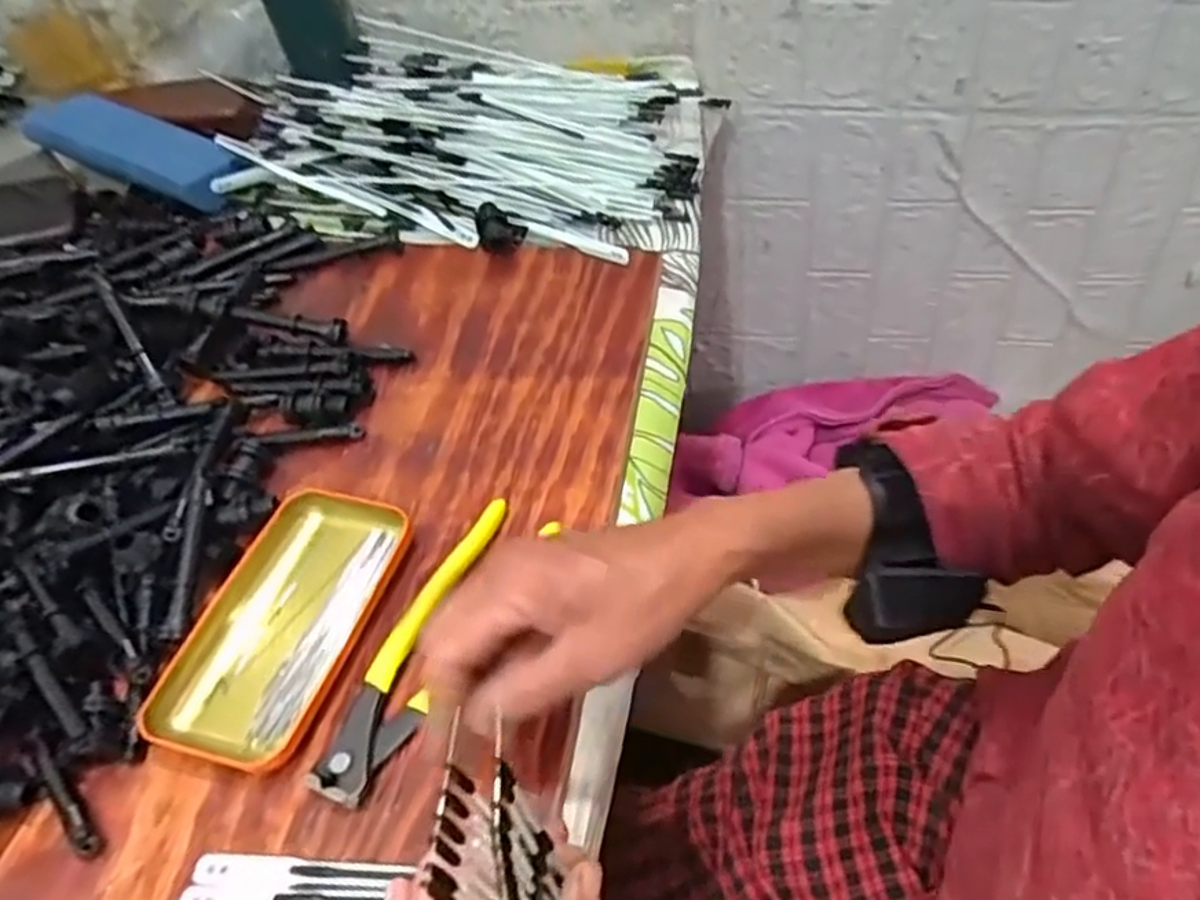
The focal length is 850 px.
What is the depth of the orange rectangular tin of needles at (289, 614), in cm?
43.2
